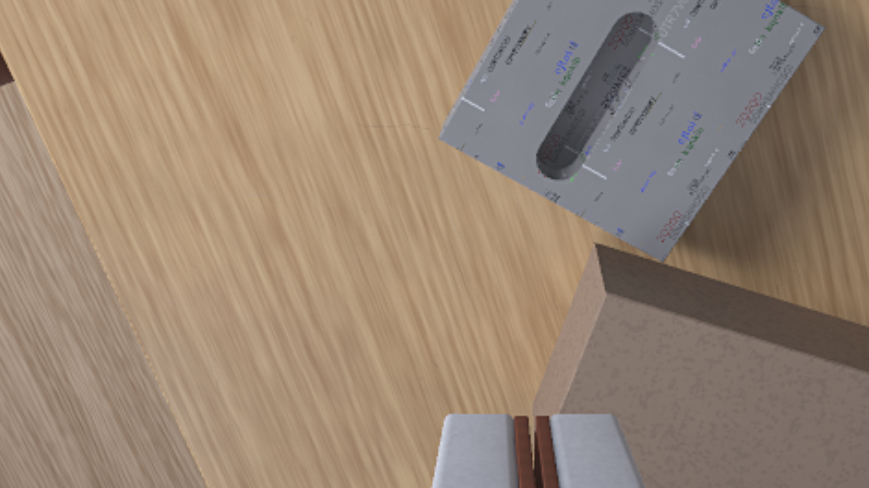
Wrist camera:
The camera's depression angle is 67°.
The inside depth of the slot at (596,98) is 1.7 cm.
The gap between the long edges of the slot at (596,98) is 2.0 cm.
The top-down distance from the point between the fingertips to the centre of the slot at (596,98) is 3.1 cm.
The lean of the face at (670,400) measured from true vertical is 90°.
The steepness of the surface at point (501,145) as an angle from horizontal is 0°.
